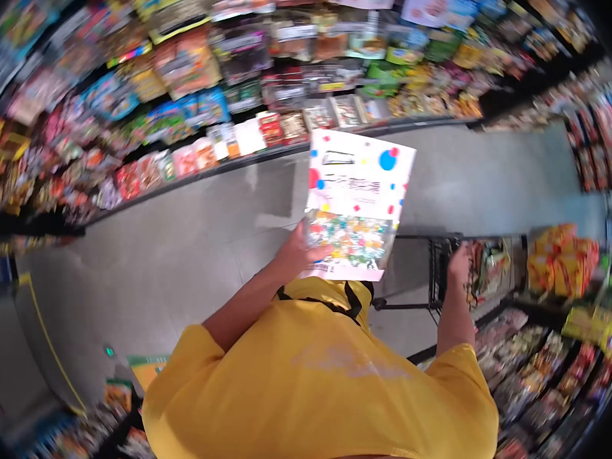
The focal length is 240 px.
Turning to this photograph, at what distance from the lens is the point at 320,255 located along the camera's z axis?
37.0 centimetres

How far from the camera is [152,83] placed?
55.2 cm

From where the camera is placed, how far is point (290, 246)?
0.387 meters

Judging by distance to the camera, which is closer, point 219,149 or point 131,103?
point 131,103

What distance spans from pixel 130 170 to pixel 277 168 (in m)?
0.923

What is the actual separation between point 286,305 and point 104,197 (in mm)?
1475

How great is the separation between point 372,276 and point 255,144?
103.2 centimetres

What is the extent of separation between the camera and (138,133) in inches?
33.02

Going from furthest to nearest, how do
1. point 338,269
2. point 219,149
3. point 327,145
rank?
point 219,149, point 338,269, point 327,145

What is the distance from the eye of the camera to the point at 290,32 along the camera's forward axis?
449mm

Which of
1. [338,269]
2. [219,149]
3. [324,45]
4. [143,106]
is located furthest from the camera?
[219,149]

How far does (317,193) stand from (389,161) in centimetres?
13.1

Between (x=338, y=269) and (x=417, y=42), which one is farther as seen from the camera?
(x=417, y=42)

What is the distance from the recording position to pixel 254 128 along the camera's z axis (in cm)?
116.3

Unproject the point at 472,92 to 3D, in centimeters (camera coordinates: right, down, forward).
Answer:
(107.3, -84.7, 101.5)

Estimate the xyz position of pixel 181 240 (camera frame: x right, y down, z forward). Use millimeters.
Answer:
(-793, 75, 1361)

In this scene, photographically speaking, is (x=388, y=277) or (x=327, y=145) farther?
(x=388, y=277)

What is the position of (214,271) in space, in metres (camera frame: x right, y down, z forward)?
(-0.577, 0.270, 1.404)

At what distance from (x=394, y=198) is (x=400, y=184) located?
0.084ft

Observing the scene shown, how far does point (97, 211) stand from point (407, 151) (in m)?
1.806

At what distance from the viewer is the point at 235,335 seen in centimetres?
35.6

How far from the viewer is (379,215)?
37.8 cm

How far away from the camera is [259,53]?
0.603 m
